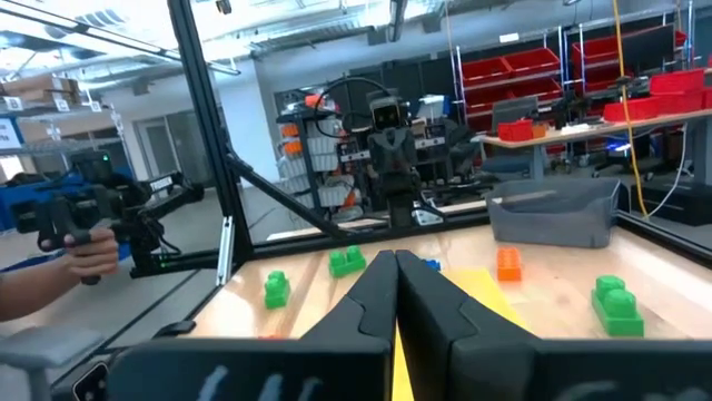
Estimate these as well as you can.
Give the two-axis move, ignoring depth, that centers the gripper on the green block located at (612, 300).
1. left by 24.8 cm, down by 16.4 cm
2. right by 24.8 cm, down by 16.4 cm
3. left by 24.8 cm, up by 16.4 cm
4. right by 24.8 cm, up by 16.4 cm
2. right by 24.8 cm, down by 16.4 cm
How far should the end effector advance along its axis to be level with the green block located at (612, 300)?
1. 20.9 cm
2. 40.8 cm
1. 20.9 cm
